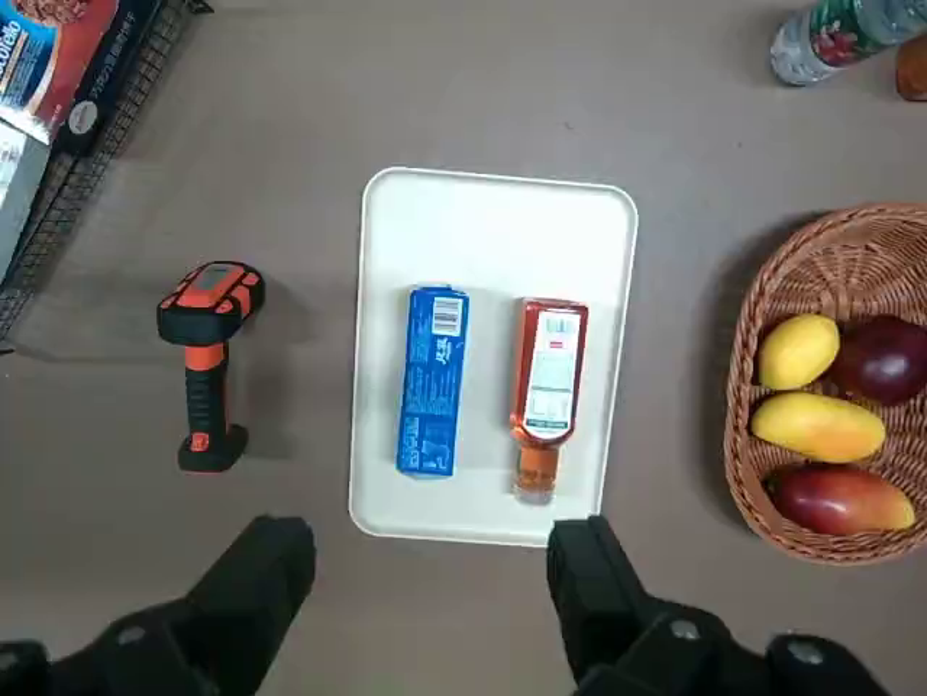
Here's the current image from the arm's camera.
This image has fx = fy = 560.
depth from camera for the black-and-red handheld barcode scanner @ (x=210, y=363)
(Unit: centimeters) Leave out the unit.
49.7

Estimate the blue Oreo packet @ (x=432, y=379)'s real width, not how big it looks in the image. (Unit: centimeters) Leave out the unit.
5.3

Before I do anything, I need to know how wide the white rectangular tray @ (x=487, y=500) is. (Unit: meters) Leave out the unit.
0.268

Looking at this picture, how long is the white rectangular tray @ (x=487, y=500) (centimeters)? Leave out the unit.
38.1

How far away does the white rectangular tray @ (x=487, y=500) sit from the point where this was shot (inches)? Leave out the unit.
23.6

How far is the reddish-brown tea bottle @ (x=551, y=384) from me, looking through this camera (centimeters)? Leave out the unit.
51.5

